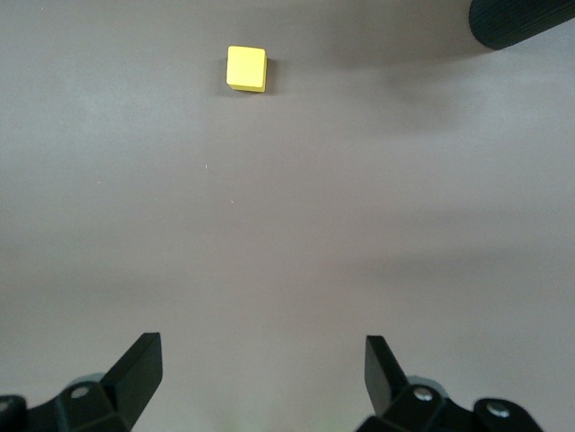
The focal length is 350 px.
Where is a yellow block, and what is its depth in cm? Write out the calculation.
Pixel: (246, 62)
Opposite edges: (245, 90), (248, 47)
Size in the image = sqrt((248 - 245)**2 + (90 - 47)**2) = 43 px
Real size ~ 5.5 cm
Distance from the camera = focal length * real size / size in the image = 350 * 5.5 / 43 = 44.8 cm
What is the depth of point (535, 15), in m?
0.389
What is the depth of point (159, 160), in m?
0.544
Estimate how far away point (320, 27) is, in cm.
50.4
